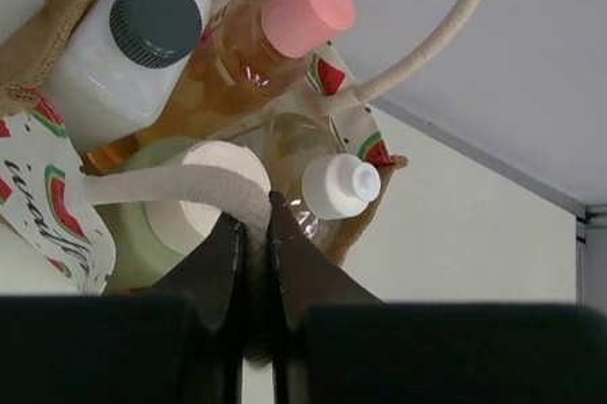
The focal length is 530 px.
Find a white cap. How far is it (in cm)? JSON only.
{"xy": [339, 183], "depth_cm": 25.3}
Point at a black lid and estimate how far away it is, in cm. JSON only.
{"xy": [156, 23], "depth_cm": 21.3}
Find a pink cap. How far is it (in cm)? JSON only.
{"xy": [312, 10], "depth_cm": 22.3}
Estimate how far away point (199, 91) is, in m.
0.26
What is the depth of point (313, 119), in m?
0.30
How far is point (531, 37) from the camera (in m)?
0.41
